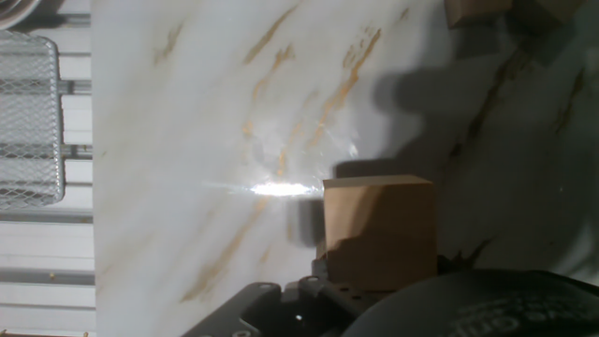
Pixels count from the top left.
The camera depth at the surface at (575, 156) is 280 millimeters.
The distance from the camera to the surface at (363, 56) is 282 millimeters.
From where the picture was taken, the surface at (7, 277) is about 308 millimeters away.
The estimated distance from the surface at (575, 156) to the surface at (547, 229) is 51 millimeters.
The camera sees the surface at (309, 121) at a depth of 287 millimeters.
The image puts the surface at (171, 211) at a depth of 296 millimeters.
